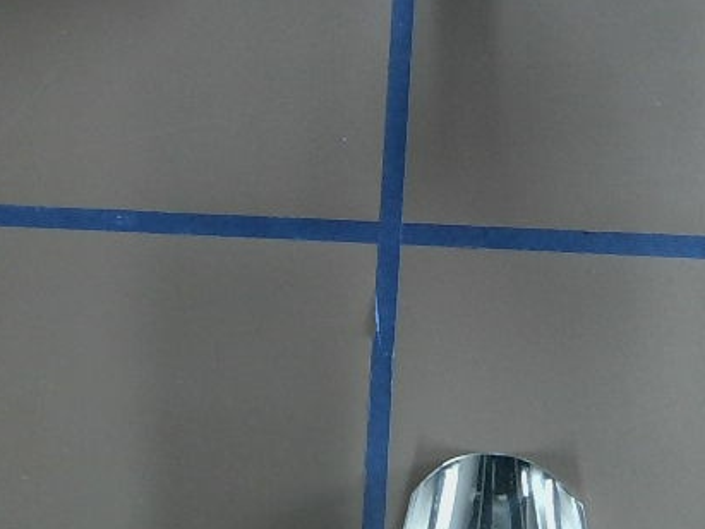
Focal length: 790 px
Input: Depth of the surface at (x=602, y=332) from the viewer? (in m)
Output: About 0.342 meters.
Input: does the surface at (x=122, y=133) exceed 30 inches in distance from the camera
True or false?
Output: False.
